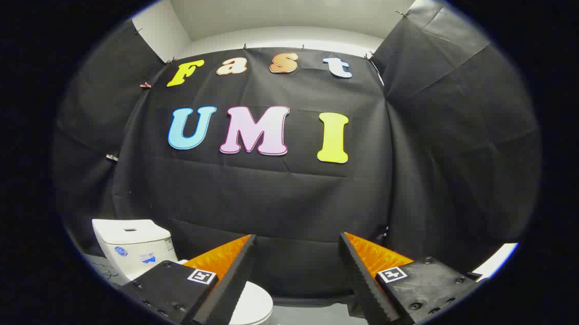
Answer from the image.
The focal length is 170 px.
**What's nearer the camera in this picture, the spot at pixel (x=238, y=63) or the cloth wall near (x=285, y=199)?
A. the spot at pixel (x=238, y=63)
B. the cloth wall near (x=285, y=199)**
B

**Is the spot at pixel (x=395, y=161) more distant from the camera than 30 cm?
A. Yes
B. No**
A

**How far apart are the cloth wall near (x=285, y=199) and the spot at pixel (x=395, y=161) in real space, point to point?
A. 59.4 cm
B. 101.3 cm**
A

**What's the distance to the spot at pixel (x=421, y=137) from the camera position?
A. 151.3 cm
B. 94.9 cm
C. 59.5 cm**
C

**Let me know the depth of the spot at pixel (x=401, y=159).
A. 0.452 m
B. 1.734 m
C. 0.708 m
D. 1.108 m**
C

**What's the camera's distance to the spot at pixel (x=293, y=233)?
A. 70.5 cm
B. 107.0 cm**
A

